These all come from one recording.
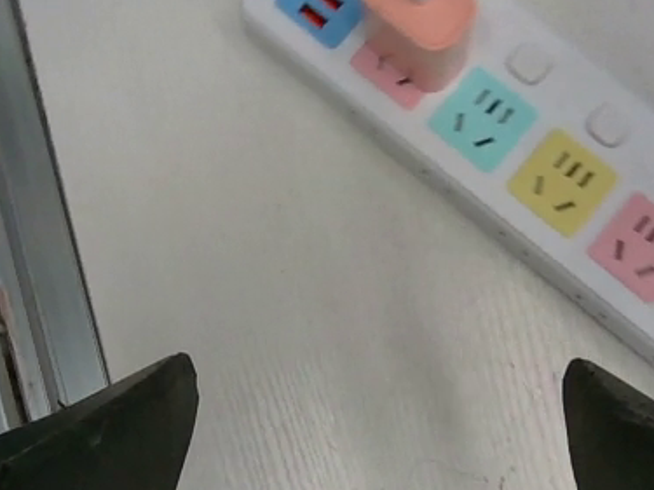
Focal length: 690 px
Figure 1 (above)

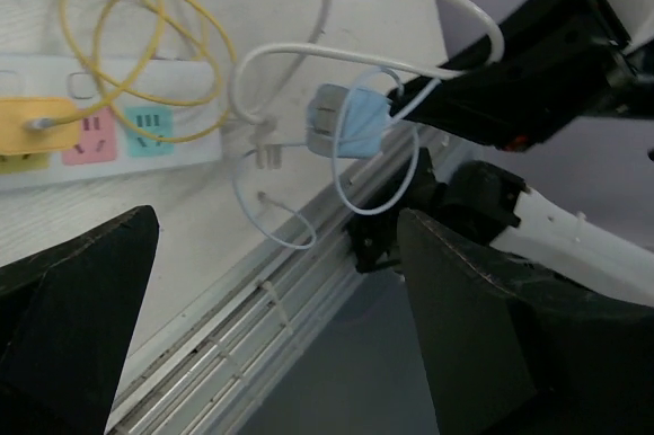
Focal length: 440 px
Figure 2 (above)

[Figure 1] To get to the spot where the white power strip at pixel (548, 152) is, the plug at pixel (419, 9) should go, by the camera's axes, 53 mm to the right, 43 mm down and 36 mm forward.
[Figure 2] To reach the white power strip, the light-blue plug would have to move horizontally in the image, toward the left.
